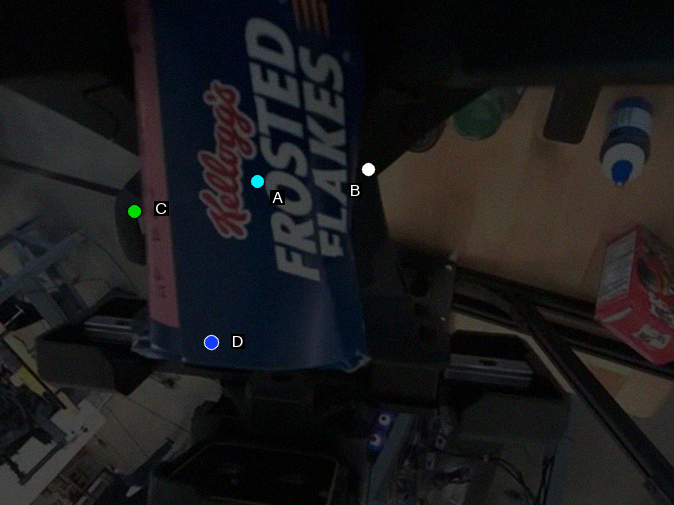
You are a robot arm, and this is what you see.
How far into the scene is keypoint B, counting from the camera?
Around 0.088 metres.

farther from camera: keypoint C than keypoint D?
Yes.

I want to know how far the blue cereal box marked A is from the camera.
Around 0.064 metres.

